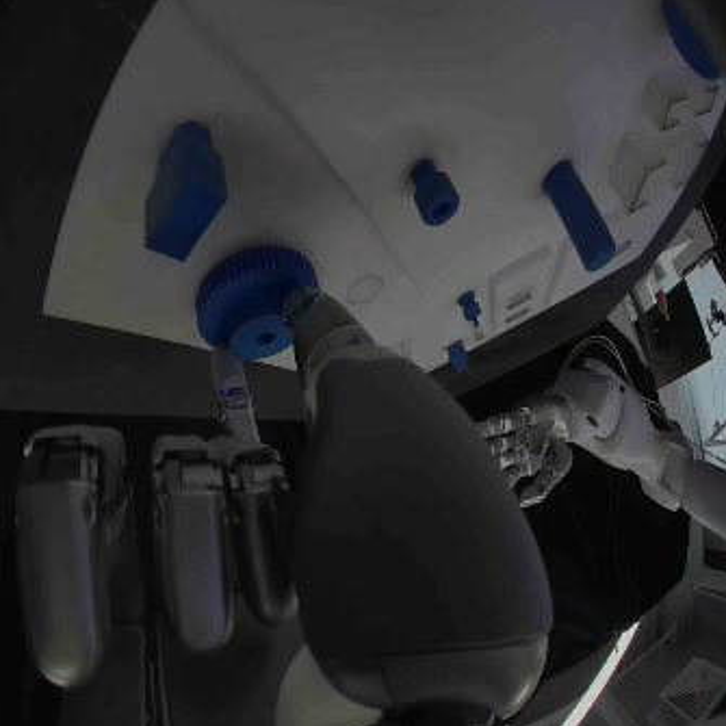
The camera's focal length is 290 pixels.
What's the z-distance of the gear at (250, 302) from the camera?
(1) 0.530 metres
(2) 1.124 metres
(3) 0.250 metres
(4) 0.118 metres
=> (4)
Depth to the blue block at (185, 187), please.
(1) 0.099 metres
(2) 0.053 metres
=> (2)
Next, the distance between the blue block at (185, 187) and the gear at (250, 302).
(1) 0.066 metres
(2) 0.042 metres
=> (1)
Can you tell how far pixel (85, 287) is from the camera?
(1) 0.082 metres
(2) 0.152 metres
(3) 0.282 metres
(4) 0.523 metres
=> (1)
